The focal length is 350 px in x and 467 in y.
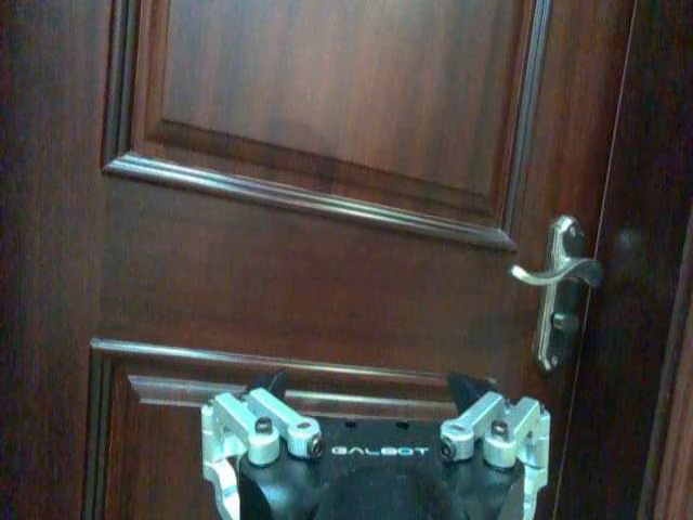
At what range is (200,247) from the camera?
0.353m

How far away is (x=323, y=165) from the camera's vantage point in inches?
14.74

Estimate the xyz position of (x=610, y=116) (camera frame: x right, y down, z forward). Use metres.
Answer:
(0.327, -0.140, 0.440)

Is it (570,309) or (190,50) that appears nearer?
(190,50)

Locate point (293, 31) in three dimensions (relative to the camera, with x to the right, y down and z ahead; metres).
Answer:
(-0.057, -0.176, 0.353)

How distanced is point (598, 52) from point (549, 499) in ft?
1.436

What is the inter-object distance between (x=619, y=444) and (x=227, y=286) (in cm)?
46.2

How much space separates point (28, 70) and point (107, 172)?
0.084 m

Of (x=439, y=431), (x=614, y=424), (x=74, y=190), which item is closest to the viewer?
(x=439, y=431)

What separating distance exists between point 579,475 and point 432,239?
29.5 cm

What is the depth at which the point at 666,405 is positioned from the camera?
36.9 cm

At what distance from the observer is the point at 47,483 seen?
342 millimetres

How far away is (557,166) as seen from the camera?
436 millimetres

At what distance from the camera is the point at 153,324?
1.147 feet

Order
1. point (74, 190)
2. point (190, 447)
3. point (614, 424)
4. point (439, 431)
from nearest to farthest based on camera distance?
1. point (439, 431)
2. point (74, 190)
3. point (190, 447)
4. point (614, 424)

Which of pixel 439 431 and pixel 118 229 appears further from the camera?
pixel 118 229

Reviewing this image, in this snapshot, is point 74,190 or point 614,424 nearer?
point 74,190

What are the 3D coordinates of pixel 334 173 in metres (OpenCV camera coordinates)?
(-0.018, -0.073, 0.378)

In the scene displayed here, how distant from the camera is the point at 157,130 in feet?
1.096

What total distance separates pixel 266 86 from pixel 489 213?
279 millimetres

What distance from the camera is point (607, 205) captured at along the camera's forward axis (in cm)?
44.0

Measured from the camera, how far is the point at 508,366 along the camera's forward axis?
45.8cm

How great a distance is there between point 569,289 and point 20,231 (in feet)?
1.937
